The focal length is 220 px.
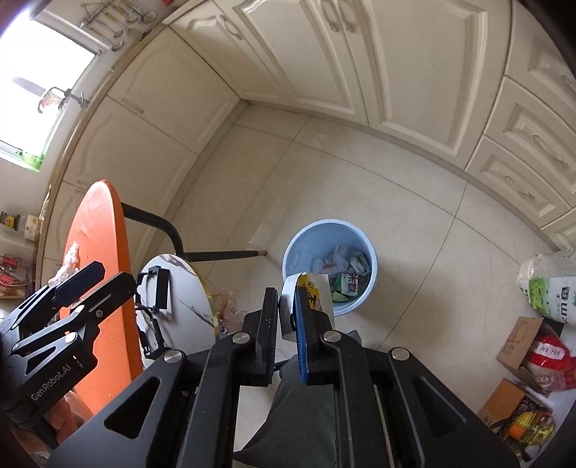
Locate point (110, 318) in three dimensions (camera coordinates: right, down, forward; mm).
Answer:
(-183, 87, 170)

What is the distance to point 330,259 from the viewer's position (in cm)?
72.5

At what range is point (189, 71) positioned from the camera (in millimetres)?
796

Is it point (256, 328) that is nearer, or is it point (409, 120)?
point (256, 328)

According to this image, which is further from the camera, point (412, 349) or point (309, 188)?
point (309, 188)

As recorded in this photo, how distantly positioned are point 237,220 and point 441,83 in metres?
0.947

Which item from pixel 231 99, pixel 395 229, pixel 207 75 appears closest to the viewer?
pixel 395 229

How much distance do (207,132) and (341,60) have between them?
33.83 inches

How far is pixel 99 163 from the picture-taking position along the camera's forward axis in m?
0.718

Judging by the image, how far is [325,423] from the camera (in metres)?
0.235

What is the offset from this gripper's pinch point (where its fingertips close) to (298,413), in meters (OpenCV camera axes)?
(0.021, 0.224, 0.121)

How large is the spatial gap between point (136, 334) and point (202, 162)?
1.195 meters

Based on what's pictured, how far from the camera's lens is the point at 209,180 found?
3.795 ft

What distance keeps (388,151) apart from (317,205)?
14.75 inches

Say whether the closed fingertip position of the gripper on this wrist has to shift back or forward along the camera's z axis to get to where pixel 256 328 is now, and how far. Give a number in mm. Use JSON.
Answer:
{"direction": "back", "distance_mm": 41}

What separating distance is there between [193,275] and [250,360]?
41.2 centimetres

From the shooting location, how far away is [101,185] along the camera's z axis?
273mm

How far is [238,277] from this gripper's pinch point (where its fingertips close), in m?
0.837

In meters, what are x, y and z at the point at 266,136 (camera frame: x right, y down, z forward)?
(-0.083, -0.511, 1.054)

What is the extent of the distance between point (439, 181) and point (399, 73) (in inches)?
17.36

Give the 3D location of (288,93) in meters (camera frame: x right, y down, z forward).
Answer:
(0.022, -0.634, 0.838)

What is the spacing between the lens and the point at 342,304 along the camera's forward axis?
0.636 m

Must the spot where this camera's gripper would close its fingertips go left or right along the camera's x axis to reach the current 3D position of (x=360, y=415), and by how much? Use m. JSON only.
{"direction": "right", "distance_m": 0.019}

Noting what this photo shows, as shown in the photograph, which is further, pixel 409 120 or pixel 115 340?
pixel 409 120

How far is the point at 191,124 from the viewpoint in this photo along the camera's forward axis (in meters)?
0.994

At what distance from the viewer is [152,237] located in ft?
3.787

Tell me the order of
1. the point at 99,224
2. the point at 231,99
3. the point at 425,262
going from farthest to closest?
the point at 231,99, the point at 425,262, the point at 99,224
